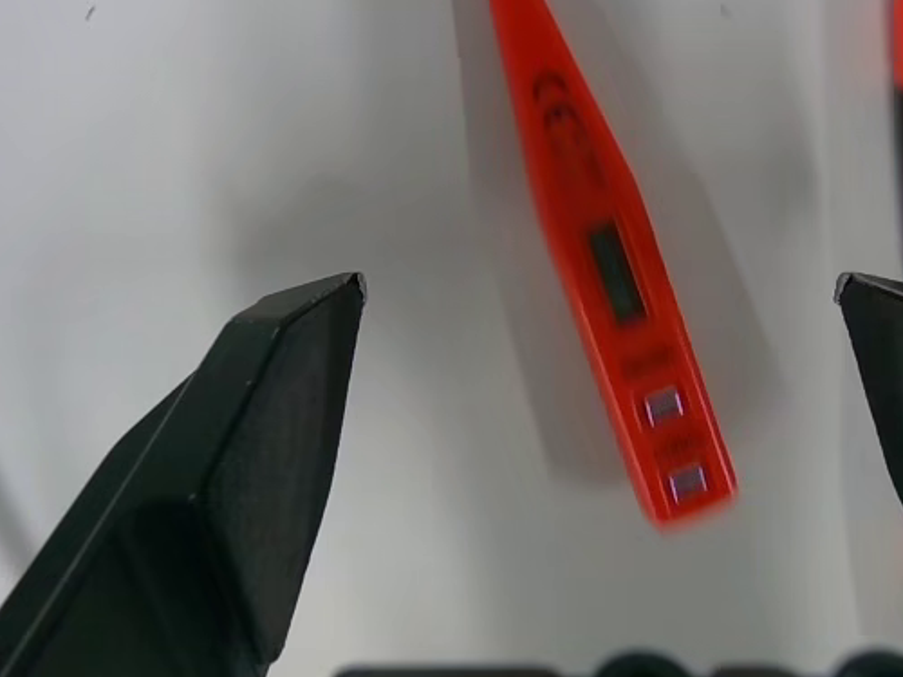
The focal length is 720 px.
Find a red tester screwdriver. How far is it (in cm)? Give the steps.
Position in the image: (589, 204)
Endpoints: (532, 186), (622, 154)
Size in pixels = √((622 − 532)² + (186 − 154)²) = 96 px
Physical size ≈ 1.6 cm
Depth = focal length × physical size / size in pixels = 720 × 1.6 / 96 = 12.0 cm
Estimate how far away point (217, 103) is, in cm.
11.9
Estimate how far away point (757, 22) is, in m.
0.130
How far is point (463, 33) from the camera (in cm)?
12.3
